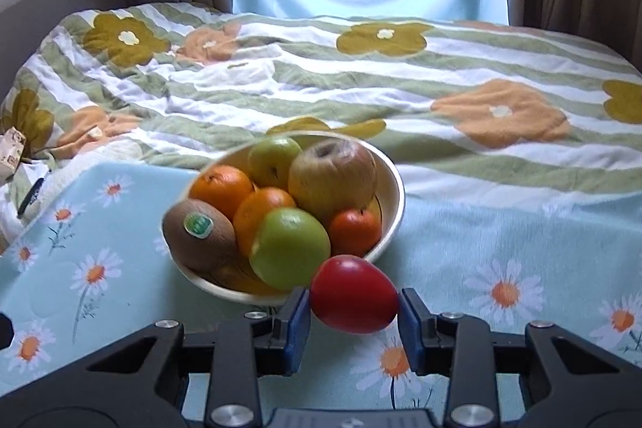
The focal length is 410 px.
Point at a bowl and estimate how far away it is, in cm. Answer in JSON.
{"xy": [234, 283], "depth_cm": 29.2}
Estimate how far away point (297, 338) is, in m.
0.110
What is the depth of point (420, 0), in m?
1.448
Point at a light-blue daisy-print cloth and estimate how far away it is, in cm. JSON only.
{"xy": [611, 270], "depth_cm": 28.7}
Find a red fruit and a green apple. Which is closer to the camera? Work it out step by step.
Red fruit: pixel (352, 295), depth ≈ 13.6 cm
Green apple: pixel (291, 243), depth ≈ 25.1 cm
Comparison: 13.6 < 25.1
Closer to the camera: red fruit
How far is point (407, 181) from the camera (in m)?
0.669
